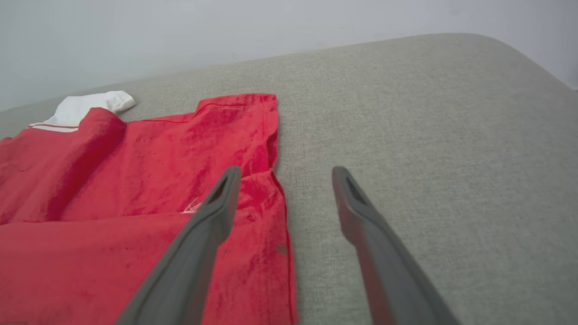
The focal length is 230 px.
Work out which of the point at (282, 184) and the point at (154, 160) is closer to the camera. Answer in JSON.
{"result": "point at (282, 184)"}
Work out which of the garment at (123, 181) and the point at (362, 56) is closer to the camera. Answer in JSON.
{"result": "garment at (123, 181)"}
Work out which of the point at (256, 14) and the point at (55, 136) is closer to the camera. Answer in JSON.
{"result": "point at (55, 136)"}
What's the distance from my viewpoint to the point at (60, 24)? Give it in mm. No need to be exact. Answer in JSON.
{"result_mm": 468}
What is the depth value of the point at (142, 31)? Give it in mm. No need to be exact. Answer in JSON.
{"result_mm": 490}
